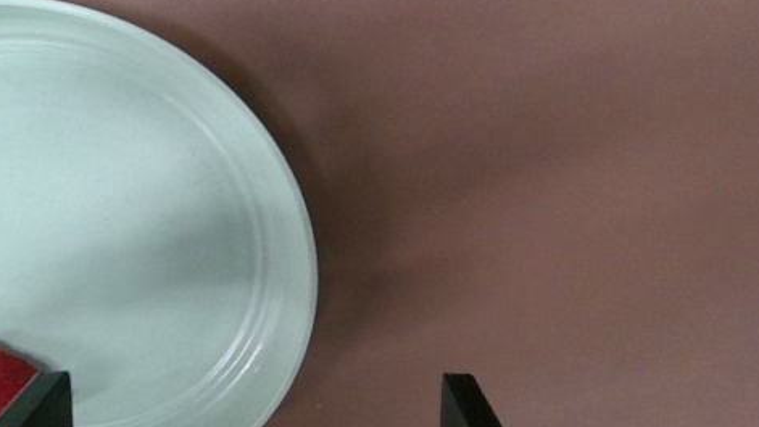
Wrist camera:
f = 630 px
- is the plate at pixel (15, 171) sitting to the left of the fingers? Answer yes or no.
= yes
- Avoiding the plate at pixel (15, 171): gripper up or down in frame?
= down
